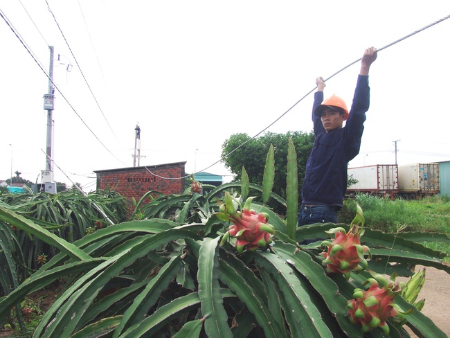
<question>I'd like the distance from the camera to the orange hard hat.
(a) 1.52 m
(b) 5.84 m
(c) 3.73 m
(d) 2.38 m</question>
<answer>c</answer>
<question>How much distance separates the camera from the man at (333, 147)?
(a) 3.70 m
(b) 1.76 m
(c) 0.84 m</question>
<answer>a</answer>
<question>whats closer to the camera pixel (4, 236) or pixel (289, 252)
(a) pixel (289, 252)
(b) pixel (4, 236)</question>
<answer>a</answer>
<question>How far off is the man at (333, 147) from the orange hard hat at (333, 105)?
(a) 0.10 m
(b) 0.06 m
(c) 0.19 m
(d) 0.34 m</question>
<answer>d</answer>
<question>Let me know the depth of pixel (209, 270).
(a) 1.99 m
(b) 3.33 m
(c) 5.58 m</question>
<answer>a</answer>
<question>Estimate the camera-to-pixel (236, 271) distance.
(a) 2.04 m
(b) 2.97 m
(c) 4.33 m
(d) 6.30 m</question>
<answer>a</answer>
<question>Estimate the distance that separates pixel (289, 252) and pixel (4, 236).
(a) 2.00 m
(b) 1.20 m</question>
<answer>a</answer>
